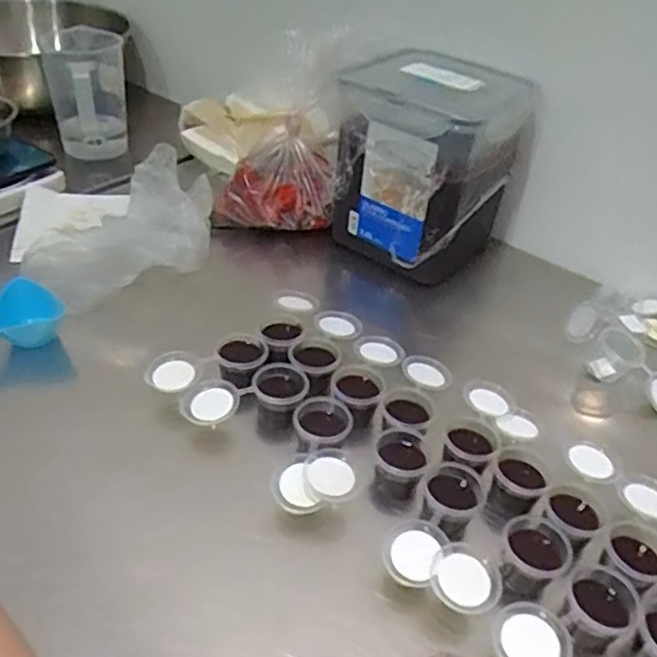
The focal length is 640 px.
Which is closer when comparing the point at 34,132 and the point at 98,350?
the point at 98,350

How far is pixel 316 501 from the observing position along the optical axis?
1.290 ft

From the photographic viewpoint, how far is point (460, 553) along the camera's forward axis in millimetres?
370

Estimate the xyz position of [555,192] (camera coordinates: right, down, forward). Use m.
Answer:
(0.232, -0.139, 0.656)

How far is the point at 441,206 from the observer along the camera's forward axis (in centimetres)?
55.7

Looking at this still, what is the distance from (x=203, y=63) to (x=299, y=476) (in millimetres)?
692

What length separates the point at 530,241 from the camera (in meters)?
0.684

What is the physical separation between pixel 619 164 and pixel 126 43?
21.07 inches

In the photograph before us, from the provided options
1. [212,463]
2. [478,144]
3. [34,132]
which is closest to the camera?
[212,463]

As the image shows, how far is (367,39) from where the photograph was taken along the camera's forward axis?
29.65 inches

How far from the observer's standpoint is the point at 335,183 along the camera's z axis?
624 millimetres

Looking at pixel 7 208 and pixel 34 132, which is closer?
pixel 7 208

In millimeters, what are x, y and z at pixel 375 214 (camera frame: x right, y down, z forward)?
(44, -108, 608)

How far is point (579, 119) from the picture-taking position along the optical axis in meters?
0.612

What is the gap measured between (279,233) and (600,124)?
0.330 metres

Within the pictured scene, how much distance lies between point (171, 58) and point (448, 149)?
0.466 m

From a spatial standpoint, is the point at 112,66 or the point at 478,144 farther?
the point at 112,66

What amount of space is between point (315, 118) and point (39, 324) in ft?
1.102

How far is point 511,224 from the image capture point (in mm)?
668

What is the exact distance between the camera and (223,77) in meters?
0.982

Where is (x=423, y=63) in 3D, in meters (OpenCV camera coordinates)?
(0.081, -0.227, 0.550)

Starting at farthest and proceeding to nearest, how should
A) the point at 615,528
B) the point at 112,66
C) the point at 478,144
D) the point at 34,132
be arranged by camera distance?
the point at 112,66 > the point at 34,132 > the point at 478,144 > the point at 615,528

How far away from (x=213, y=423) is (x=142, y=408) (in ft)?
0.175
